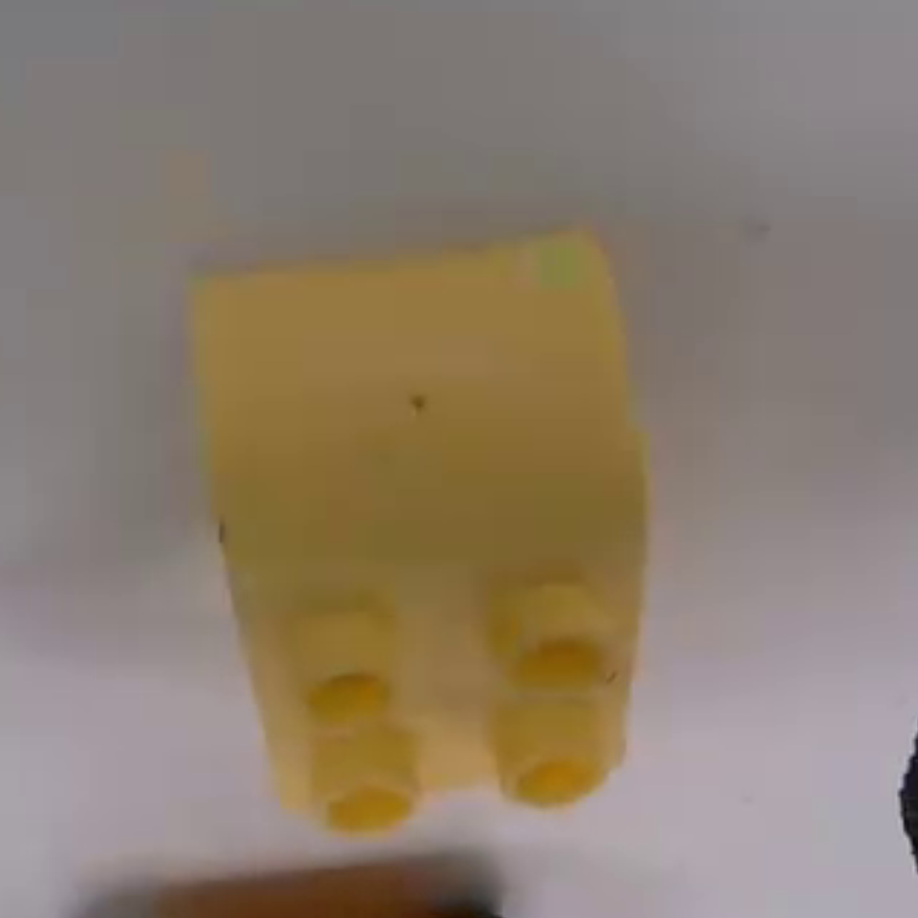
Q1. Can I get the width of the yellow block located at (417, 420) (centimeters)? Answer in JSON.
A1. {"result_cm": 3.0}

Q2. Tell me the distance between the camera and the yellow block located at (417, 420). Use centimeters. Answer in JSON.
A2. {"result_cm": 8.1}

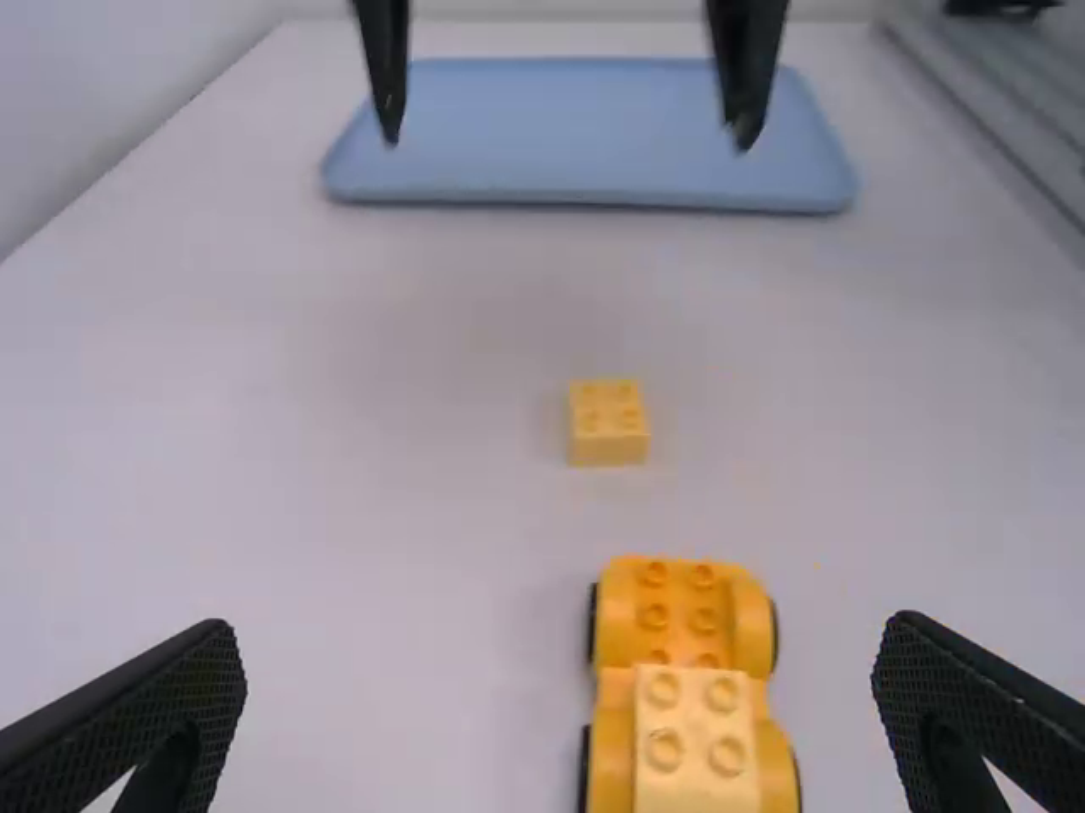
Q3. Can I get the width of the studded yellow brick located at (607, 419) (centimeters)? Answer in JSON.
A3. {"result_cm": 3.3}

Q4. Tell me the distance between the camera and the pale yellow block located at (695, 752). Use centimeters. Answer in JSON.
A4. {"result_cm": 17.3}

